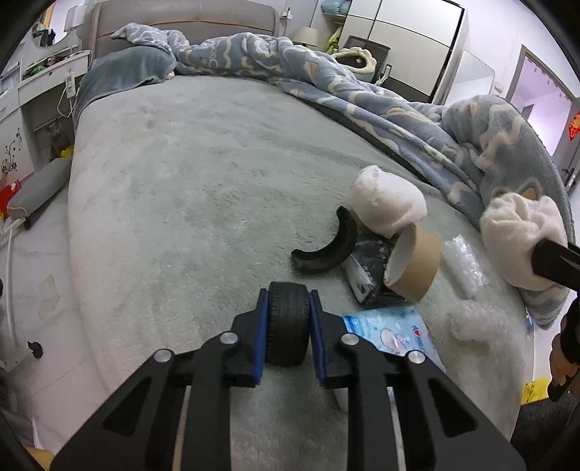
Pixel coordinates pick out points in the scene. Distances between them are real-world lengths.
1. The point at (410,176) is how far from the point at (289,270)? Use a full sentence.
From the point at (289,270) to the point at (410,176) it is 29.8 centimetres.
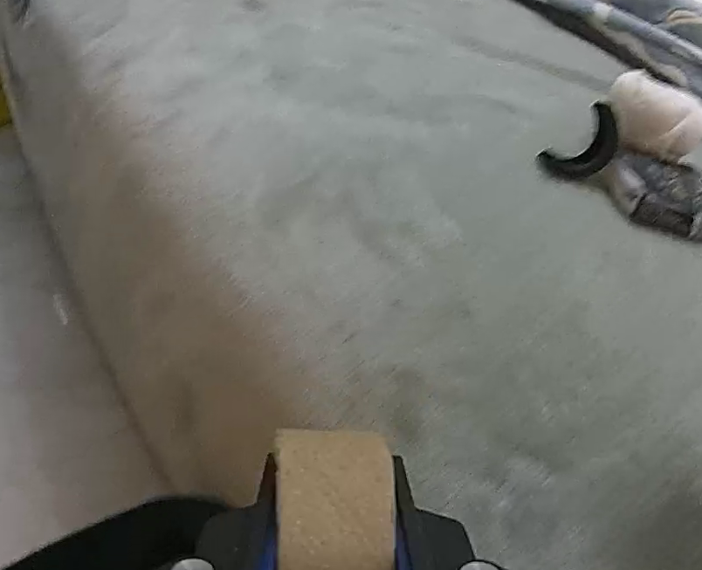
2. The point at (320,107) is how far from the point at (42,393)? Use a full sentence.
From the point at (42,393) to the point at (320,107) it is 54.7 centimetres.
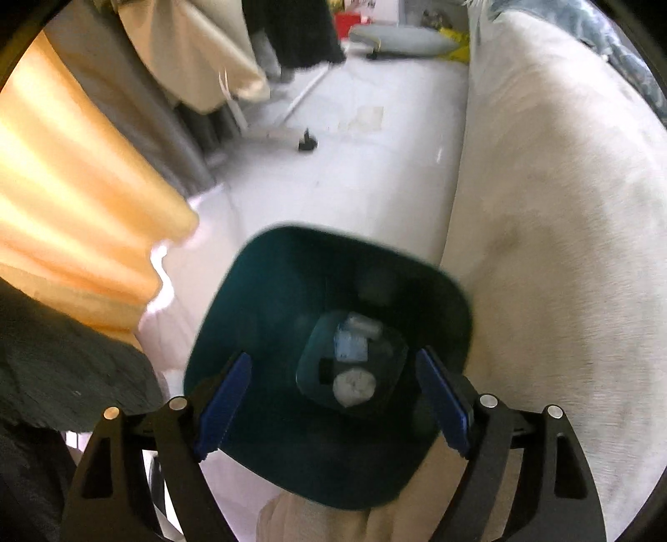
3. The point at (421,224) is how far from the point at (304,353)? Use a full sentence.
From the point at (304,353) to the point at (421,224) it is 35.2 centimetres.
